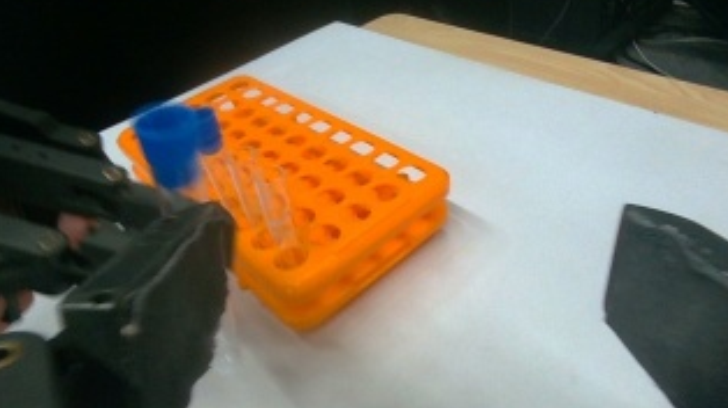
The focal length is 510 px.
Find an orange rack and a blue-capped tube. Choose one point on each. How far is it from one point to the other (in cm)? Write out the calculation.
Orange rack: at (339, 195), depth ≈ 30.0 cm
Blue-capped tube: at (170, 144), depth ≈ 13.4 cm
Difference in the image plane ≈ 3.8 cm
Depth difference = 30.0 − 13.4 = 16.6 cm
Distance = √(difference in the image plane² + depth difference²) = √(3.8² + 16.6²) = 17.0 cm
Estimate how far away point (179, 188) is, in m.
0.14
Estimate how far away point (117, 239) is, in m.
0.15
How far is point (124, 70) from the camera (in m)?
1.01
